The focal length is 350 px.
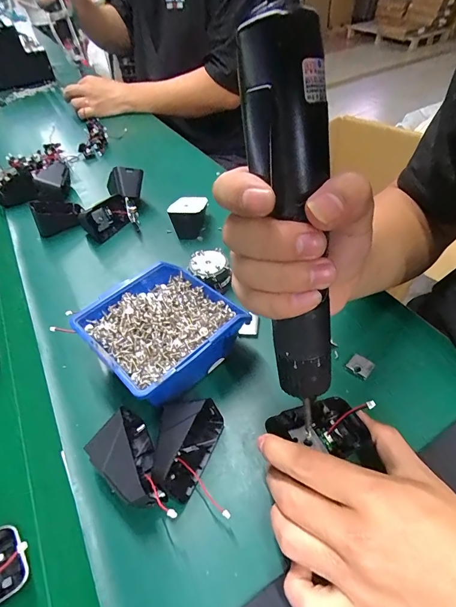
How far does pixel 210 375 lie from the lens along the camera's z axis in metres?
0.325

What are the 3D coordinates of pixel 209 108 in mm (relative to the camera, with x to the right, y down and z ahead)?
(-46, -470, 843)

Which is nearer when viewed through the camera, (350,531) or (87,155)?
(350,531)

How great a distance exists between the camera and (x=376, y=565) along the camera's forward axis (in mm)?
176

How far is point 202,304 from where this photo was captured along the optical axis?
32.9cm

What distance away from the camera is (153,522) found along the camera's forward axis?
0.246 meters

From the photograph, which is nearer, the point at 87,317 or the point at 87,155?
the point at 87,317

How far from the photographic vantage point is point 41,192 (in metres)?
0.525

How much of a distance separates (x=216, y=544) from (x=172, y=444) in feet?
0.238

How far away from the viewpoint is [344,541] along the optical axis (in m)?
0.182

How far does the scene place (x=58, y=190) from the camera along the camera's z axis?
1.769 feet

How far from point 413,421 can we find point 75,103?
0.884 m

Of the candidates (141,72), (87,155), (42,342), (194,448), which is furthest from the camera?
(141,72)

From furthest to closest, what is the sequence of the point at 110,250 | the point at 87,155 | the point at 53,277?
the point at 87,155, the point at 110,250, the point at 53,277

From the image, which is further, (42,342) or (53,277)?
(53,277)

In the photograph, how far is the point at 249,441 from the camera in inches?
11.07

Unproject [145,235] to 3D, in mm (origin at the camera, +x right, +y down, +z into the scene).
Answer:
(-113, -93, 478)

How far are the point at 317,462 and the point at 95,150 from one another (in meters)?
0.680

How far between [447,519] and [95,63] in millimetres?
2257

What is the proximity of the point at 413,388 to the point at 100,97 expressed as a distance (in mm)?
838

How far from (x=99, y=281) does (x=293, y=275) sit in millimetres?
317

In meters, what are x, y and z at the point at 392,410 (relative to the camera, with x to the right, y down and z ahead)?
(0.139, 0.091, 0.295)

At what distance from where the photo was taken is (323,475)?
20.2 centimetres
